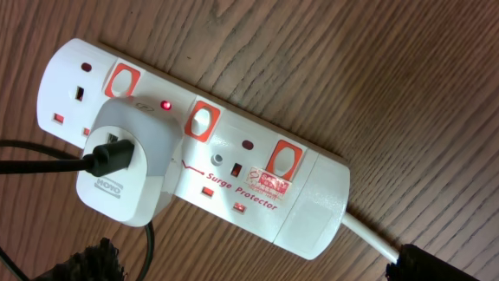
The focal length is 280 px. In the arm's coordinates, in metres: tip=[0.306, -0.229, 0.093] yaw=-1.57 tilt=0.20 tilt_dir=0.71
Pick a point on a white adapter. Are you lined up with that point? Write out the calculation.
White adapter: at (126, 194)
Spot straight below the gripper: (279, 179)
Gap right in the picture ~ -0.078 m
Gap up in the picture ~ -0.001 m
Picture right, in the arm's axes = (cos(yaw), sin(yaw)) = (cos(-1.57), sin(-1.57)) = (0.001, -1.000)
Picture up, in the arm's axes = (-sin(yaw), cos(yaw)) = (1.000, 0.001)
Move = gap right * picture right + gap up * picture up = -0.078 * (0.001, -1.000) + (-0.001) * (1.000, 0.001) = (-0.001, 0.078) m
New position = tip + move = (0.306, -0.229) + (-0.001, 0.078) = (0.305, -0.151) m
Length of the move = sqrt((-0.001)**2 + 0.078**2) = 0.078 m
Lined up (within 0.02 m)? 0.078 >= 0.02, so no
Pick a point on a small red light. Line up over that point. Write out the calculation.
Small red light: at (165, 104)
Spot straight below the gripper: (279, 179)
Gap right in the picture ~ -0.070 m
Gap up in the picture ~ 0.043 m
Picture right, in the arm's axes = (cos(yaw), sin(yaw)) = (cos(-1.57), sin(-1.57)) = (0.001, -1.000)
Picture up, in the arm's axes = (-sin(yaw), cos(yaw)) = (1.000, 0.001)
Move = gap right * picture right + gap up * picture up = -0.070 * (0.001, -1.000) + 0.043 * (1.000, 0.001) = (0.043, 0.070) m
New position = tip + move = (0.306, -0.229) + (0.043, 0.070) = (0.349, -0.159) m
Length of the move = sqrt(0.043**2 + 0.070**2) = 0.082 m
Already lined up (within 0.02 m)? 0.082 >= 0.02, so no
